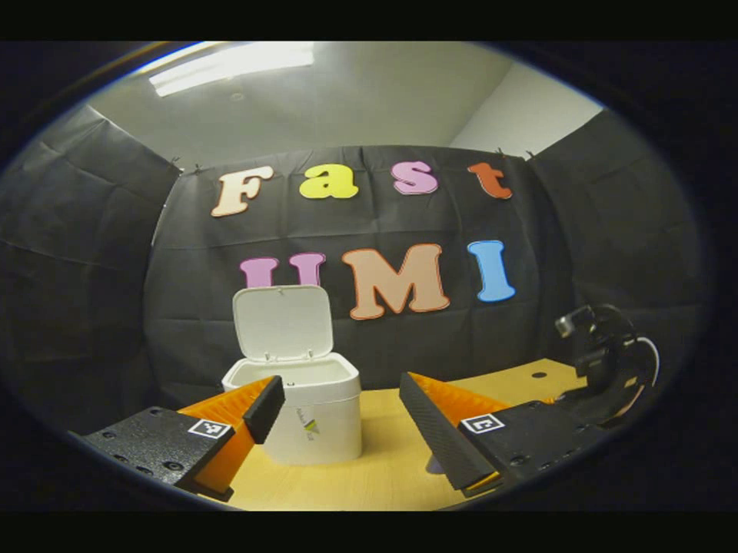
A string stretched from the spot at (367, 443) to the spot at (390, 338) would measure 42.1 centimetres.
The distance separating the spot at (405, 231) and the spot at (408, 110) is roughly 213.5 centimetres.
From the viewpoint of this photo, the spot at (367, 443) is 46.3 centimetres away.
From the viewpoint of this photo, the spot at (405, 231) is 85.5 centimetres away.
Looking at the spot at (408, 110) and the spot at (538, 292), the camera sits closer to the spot at (538, 292).
